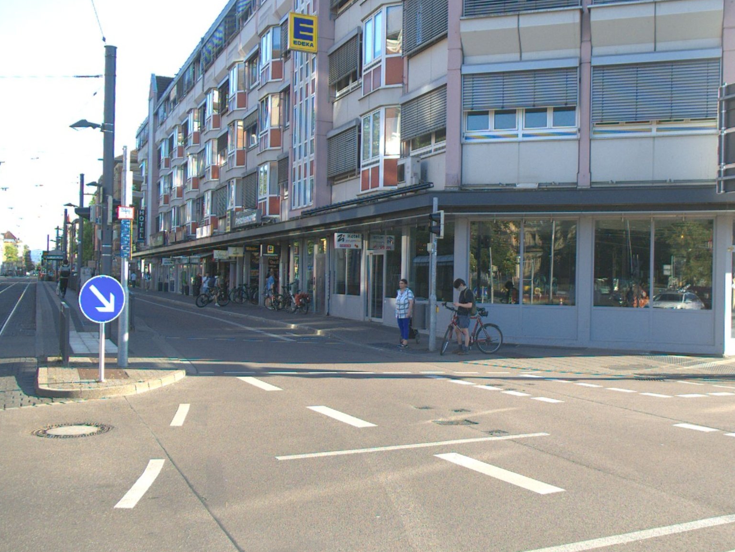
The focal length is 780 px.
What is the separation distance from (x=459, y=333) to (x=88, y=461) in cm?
1204

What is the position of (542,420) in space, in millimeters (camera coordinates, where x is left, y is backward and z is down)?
(-1991, -8737, 1560)

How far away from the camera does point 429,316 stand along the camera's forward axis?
18366 mm

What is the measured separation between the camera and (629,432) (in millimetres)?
8117

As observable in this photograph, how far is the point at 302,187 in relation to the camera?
102ft

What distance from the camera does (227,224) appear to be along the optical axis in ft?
134

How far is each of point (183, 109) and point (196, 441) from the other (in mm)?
54622

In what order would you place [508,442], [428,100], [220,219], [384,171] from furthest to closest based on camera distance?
[220,219]
[384,171]
[428,100]
[508,442]

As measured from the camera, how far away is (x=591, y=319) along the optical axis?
19.3 metres

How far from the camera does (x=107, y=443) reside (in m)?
7.14

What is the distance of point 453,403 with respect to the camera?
988 centimetres

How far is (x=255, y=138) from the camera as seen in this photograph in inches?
1667

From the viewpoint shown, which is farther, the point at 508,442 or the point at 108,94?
the point at 108,94

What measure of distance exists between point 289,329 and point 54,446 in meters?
16.3

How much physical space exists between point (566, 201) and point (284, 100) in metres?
20.2

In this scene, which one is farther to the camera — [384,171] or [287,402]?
[384,171]

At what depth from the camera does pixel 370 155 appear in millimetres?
24994

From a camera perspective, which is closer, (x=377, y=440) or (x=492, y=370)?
(x=377, y=440)

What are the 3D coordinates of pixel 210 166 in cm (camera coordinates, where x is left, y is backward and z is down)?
(984, -4917, -652)

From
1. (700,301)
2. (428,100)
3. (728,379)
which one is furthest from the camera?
(428,100)

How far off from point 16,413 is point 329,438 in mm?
3479

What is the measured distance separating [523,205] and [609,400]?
9.37 m

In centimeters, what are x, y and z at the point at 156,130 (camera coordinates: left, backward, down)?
(1954, -7306, -1286)
